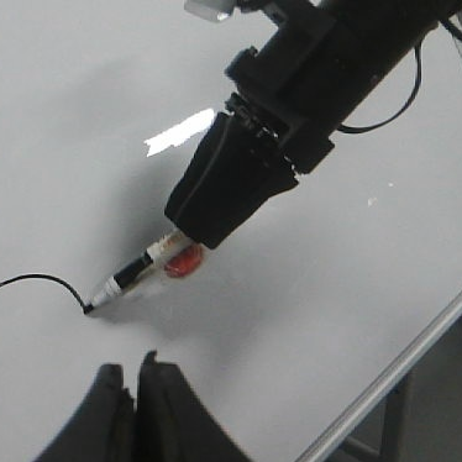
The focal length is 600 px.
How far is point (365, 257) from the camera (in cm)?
54.3
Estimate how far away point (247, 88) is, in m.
0.324
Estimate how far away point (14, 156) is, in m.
0.394
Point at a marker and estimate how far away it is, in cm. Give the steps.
Position in the image: (174, 241)
Edge pixels: (84, 306), (184, 236)
Apparent size = sqrt((184 - 84)^2 + (306 - 236)^2) = 122 px
True size ≈ 8.2 cm
Distance = focal length * true size / apparent size = 600 * 8.2 / 122 = 40.3 cm
